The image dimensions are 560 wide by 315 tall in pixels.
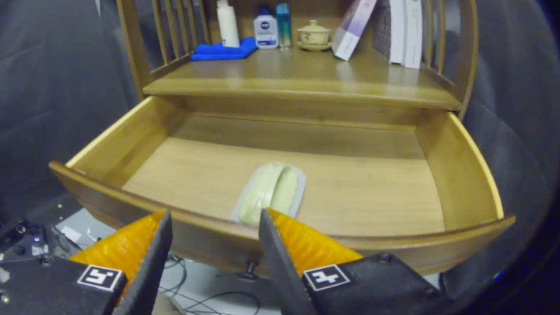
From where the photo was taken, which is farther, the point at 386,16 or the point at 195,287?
the point at 195,287

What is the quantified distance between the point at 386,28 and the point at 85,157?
60.6 cm

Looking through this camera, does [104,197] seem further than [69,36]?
No

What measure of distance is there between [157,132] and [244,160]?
165mm

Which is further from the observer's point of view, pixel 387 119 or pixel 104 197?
pixel 387 119

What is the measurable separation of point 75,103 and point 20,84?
12.50 inches

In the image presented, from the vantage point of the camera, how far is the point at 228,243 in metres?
0.17

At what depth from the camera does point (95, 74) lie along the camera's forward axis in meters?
0.81

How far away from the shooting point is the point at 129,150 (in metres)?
0.31

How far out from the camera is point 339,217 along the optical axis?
28.7 cm

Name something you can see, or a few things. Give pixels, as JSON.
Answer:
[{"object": "pale packet", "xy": [270, 193]}]

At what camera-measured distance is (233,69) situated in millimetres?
419

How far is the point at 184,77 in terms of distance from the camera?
0.39 metres

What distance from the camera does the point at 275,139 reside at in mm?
415

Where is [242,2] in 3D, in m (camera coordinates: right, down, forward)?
(-0.073, -0.471, 0.497)

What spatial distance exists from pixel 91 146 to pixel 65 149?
0.94 m

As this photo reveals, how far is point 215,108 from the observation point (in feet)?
1.49

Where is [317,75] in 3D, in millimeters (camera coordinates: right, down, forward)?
(71, -158, 385)
